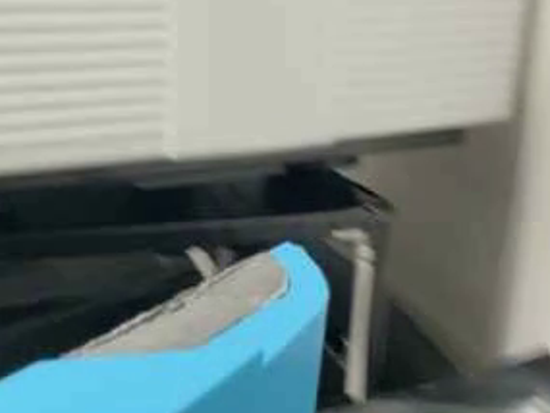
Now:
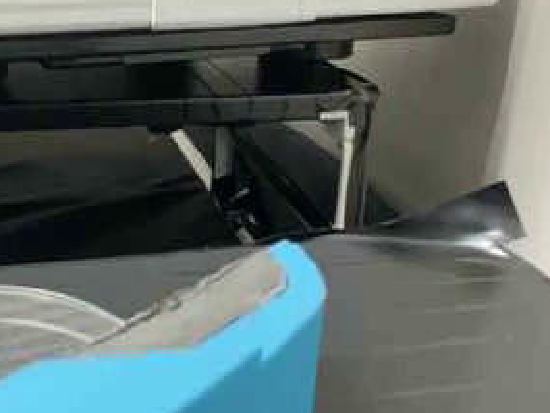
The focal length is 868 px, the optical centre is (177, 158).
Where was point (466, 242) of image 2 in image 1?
[512, 410]
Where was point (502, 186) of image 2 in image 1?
[548, 354]
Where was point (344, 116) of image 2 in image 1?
[358, 235]
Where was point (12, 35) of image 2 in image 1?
[24, 171]
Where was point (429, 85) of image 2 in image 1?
[438, 192]
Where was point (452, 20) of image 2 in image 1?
[462, 133]
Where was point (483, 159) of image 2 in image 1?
[498, 270]
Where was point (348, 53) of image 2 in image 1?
[356, 162]
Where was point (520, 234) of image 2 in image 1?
out of view
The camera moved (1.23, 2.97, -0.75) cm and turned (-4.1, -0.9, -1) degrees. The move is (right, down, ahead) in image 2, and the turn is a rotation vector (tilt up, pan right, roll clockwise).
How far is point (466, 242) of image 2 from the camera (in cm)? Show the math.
Match in image 1: (512, 410)
Lens distortion: small
Corrected for the turn = (512, 410) rotated by (4.1, 0.9, 1) degrees = (518, 351)
Parallax in y = 351 - 242 = 109 px
Pixels from centre = 351 - 158 = 193 px
Depth = (focal length · move down - pixels from centre · move ahead) / parallax = (868 · 2.97 - 193 · (-0.75)) / 109 = (2577.96 - (-144.75)) / 109 = 2722.71 / 109 = 25.0 cm
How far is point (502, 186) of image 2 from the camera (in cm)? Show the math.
Match in image 1: (548, 354)
Lens distortion: small
Corrected for the turn = (548, 354) rotated by (4.1, 0.9, 1) degrees = (556, 297)
Parallax in y = 297 - 186 = 111 px
Pixels from centre = 297 - 158 = 139 px
Depth = (focal length · move down - pixels from centre · move ahead) / parallax = (868 · 2.97 - 139 · (-0.75)) / 111 = (2577.96 - (-104.25)) / 111 = 2682.21 / 111 = 24.2 cm
